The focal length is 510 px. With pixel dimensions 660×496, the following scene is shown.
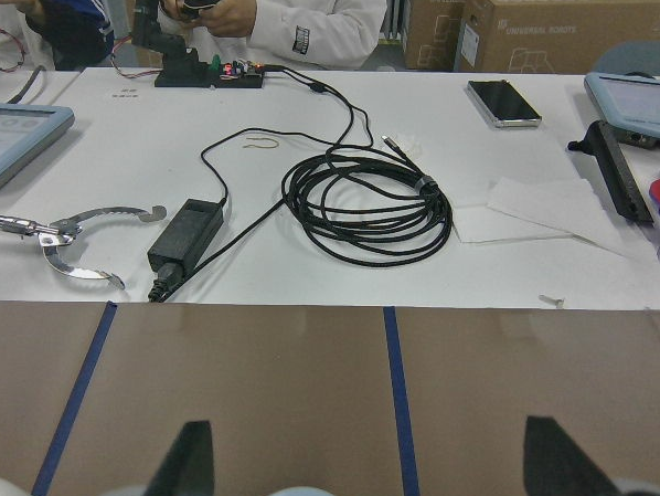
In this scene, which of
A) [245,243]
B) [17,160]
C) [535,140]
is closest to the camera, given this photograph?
[245,243]

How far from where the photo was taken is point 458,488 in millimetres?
330

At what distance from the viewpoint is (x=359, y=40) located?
4.105ft

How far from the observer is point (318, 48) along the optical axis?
3.863ft

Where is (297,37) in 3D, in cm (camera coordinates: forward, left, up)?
(114.2, 7.3, 47.0)

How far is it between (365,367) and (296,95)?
0.646 m

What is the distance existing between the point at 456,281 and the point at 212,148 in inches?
16.71

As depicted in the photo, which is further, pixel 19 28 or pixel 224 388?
pixel 19 28

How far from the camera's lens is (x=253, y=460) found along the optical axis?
1.122 ft

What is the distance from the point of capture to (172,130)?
0.822 meters

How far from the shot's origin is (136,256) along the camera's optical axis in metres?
0.596

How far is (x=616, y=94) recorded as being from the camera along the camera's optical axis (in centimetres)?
86.3

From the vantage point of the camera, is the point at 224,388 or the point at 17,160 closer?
the point at 224,388

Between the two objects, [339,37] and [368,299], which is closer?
[368,299]

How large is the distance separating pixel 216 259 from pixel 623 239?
19.32 inches

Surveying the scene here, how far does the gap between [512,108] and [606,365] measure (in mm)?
578

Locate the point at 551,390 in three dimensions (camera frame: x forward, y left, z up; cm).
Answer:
(38.4, -16.5, -10.7)

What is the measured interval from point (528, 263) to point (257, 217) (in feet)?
1.095

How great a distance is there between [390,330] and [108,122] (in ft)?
2.126

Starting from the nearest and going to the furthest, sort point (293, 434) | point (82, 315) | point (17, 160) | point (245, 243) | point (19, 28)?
point (293, 434)
point (82, 315)
point (245, 243)
point (17, 160)
point (19, 28)

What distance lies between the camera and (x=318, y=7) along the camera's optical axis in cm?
122.6

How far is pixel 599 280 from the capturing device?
579 millimetres

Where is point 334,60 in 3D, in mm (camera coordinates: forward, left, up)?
(1224, -12, 448)
